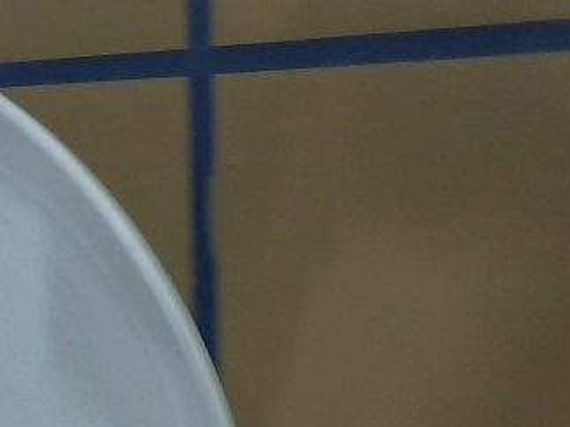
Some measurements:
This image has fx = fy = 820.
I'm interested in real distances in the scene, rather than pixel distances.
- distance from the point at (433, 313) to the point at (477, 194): 4.1 cm
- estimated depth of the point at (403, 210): 27.8 cm
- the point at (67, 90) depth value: 30.9 cm
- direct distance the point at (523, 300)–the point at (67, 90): 17.9 cm
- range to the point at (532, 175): 26.7 cm
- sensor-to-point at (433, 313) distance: 27.7 cm
